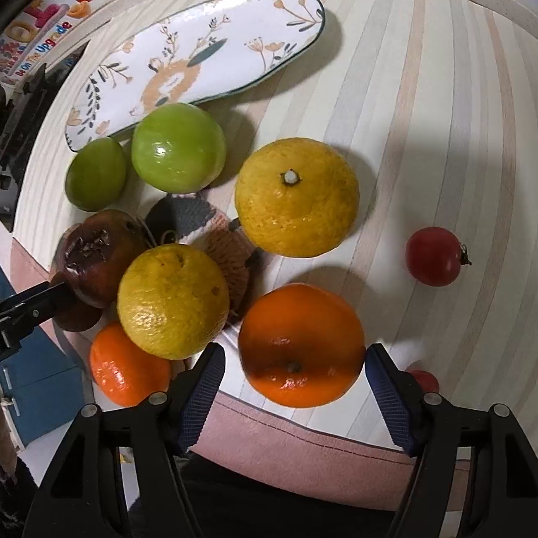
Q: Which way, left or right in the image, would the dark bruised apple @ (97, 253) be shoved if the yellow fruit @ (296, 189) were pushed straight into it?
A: Left
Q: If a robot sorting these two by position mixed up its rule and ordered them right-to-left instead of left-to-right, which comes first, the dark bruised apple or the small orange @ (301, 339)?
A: The small orange
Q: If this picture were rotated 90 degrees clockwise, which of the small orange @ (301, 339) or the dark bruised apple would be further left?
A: The small orange
